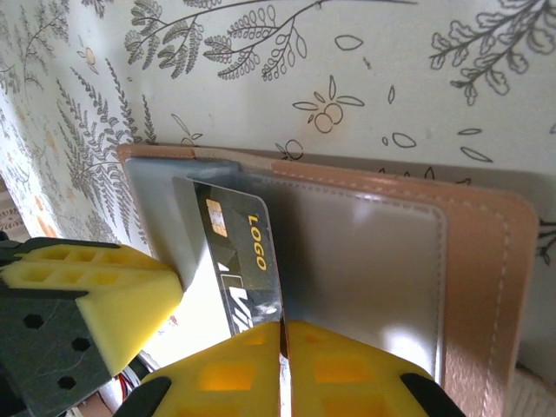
Prompt: Estimate the depth separation of pixel 5,168 relative to pixel 234,136. Give it in cm. Answer in a sentence.
Response: The depth of pixel 5,168 minus the depth of pixel 234,136 comes out to 32.5 cm.

Prompt: Check if pixel 228,179 is closer to camera than pixel 316,171. Yes or no?
Response: No

Prompt: Tell me the distance between the camera and pixel 276,273. Give it in cm. Answer in a sentence.
Response: The estimated depth of pixel 276,273 from the camera is 9.6 cm.

